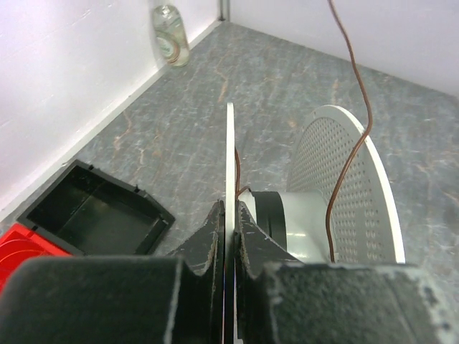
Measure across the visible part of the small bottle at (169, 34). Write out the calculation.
Real size ~ 6.5 cm
Edges: (157, 38), (184, 31)
Size in the image = sqrt((184 - 157)**2 + (38 - 31)**2) = 28 px
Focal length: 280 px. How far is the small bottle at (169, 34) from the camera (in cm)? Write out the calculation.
Distance from the camera = focal length * real size / size in the image = 280 * 6.5 / 28 = 65.0 cm
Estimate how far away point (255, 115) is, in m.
0.603
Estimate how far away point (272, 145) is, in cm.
56.0
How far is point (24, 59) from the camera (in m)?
0.434
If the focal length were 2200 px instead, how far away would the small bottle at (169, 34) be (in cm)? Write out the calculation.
Distance from the camera = focal length * real size / size in the image = 2200 * 6.5 / 28 = 510.7 cm
